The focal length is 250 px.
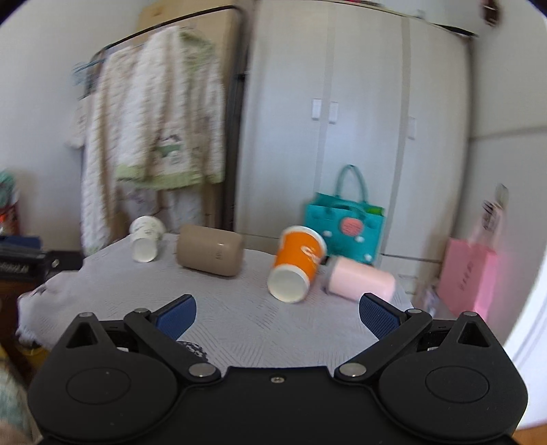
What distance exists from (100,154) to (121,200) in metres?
0.687

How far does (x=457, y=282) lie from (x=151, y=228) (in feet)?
3.360

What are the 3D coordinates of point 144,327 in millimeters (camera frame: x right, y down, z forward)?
(-43, 29, 72)

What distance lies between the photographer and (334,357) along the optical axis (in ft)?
0.893

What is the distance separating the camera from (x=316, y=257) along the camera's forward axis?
0.422m

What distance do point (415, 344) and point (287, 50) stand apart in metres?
1.199

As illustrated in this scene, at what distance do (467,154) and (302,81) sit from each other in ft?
2.805

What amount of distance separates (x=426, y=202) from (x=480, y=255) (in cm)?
42.1

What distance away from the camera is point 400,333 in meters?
0.072

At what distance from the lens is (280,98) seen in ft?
3.215

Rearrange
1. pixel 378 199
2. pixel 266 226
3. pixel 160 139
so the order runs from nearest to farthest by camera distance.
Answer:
pixel 160 139
pixel 378 199
pixel 266 226

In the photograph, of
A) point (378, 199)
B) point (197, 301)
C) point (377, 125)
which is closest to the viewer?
point (197, 301)

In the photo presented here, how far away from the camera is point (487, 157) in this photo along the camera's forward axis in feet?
2.485

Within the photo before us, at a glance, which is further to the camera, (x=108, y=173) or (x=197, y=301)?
(x=108, y=173)

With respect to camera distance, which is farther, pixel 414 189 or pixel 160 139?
pixel 414 189

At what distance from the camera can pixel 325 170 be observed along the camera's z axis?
3.441 ft

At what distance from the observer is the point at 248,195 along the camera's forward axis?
3.718ft

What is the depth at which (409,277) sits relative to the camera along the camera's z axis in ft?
3.736

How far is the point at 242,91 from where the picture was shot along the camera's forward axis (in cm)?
125.8

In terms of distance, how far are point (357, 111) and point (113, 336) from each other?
1.126m

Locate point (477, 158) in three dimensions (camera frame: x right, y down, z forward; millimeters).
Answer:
(914, -364, 844)

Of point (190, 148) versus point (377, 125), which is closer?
point (190, 148)

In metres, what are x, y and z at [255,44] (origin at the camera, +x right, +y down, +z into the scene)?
(-0.091, -0.877, 0.902)
